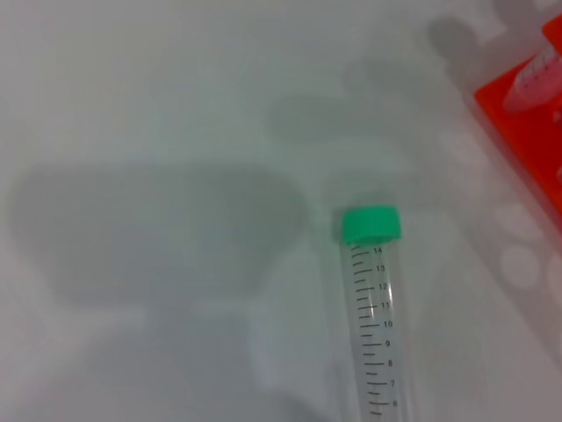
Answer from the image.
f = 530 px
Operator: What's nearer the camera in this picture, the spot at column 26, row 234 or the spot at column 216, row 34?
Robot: Should be the spot at column 26, row 234.
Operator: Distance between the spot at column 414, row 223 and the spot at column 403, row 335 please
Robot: My estimate is 4.3 cm.
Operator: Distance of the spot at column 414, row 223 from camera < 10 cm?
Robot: No.
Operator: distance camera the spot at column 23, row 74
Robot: Roughly 19.7 cm from the viewpoint.
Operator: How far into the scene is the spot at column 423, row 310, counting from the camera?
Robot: Somewhere near 20.0 cm.
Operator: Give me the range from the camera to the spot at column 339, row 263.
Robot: I'd say 19.9 cm.
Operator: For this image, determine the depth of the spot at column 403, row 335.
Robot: I'd estimate 19.7 cm.
